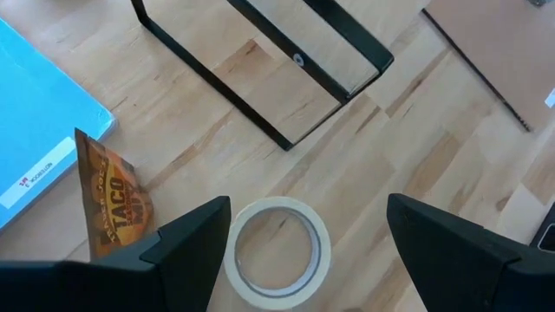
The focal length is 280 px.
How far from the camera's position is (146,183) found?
261mm

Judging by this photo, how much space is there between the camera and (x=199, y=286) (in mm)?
79

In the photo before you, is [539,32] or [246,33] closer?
[246,33]

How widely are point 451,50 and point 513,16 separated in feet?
0.42

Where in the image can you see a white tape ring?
(277, 248)

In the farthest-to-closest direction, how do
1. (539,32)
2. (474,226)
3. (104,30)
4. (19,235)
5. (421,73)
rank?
(539,32) > (421,73) > (104,30) > (19,235) > (474,226)

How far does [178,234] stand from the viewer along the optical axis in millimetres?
72

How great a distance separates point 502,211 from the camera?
338mm

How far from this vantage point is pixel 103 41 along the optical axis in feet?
0.90

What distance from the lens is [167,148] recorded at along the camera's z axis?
270 mm

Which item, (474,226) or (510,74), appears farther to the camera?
(510,74)

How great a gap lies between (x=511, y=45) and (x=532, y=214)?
0.23 m

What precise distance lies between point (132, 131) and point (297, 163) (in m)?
0.16

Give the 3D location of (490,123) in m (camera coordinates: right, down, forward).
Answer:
(0.271, -0.045, 0.356)

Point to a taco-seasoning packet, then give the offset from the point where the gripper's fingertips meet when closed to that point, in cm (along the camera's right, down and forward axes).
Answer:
(110, 206), offset (-11.3, 1.0, 6.1)

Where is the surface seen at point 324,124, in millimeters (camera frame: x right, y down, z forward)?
(50, -38, 308)

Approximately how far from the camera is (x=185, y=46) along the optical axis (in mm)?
290

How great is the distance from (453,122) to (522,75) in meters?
0.14

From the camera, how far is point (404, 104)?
334 mm
